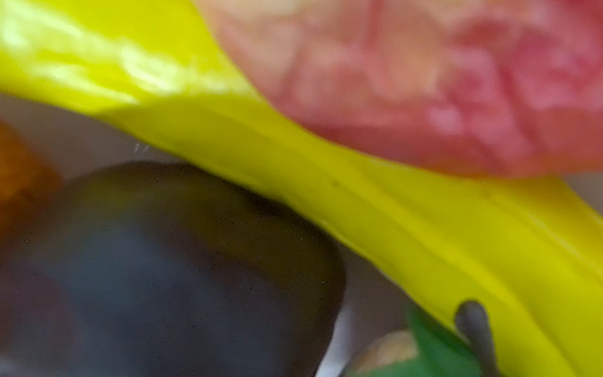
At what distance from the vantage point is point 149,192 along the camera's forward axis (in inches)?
2.82

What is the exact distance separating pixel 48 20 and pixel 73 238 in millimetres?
27

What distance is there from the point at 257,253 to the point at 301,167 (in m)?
0.01

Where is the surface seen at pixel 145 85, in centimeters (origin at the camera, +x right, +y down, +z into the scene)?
(-2.0, -1.3, 6.8)

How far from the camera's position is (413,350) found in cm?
6.9

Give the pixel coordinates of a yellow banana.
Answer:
(522, 242)

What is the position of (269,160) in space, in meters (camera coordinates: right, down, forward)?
(-0.004, -0.004, 0.068)

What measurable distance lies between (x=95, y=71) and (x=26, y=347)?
34 millimetres

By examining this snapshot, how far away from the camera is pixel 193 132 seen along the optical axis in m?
0.07

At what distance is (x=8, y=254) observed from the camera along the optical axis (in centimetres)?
7.1

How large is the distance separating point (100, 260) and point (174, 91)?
0.02m

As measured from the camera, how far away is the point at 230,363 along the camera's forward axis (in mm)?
66

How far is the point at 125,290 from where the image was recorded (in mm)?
65

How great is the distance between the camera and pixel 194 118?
0.224 feet

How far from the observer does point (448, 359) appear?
0.07 metres
